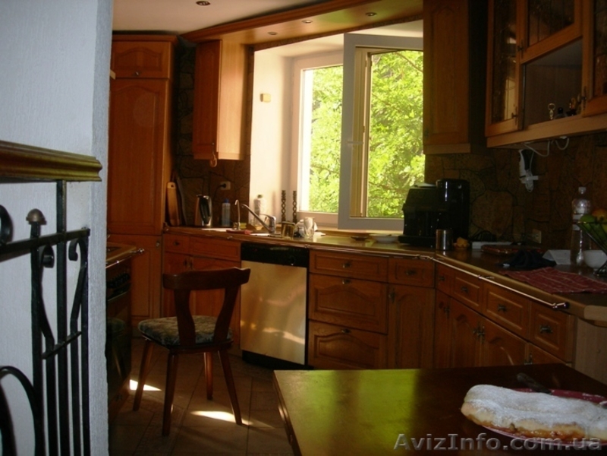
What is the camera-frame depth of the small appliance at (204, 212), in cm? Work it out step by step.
Edge pixels: (204, 194), (203, 227)
Actual span across the view ~ 26.4 cm
Span in pixels = sqrt((204 - 203)**2 + (227 - 194)**2) = 33 px
Focal length ~ 670 px
Depth = focal length * actual span / span in pixels = 670 * 26.4 / 33 = 536.0 cm
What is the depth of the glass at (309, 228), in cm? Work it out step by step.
Edge pixels: (309, 216), (309, 239)
Actual span across the view ~ 15.0 cm
Span in pixels = 239 - 216 = 23 px
Depth = focal length * actual span / span in pixels = 670 * 15.0 / 23 = 437.0 cm
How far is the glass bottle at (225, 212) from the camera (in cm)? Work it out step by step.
Edge pixels: (226, 198), (225, 227)
Actual span across the view ~ 23.3 cm
Span in pixels = sqrt((226 - 225)**2 + (227 - 198)**2) = 29 px
Depth = focal length * actual span / span in pixels = 670 * 23.3 / 29 = 538.3 cm
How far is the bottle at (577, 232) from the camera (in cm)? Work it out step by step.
Edge pixels: (582, 185), (579, 266)
Actual span across the view ~ 35.8 cm
Span in pixels = sqrt((582 - 579)**2 + (266 - 185)**2) = 81 px
Depth = focal length * actual span / span in pixels = 670 * 35.8 / 81 = 296.1 cm
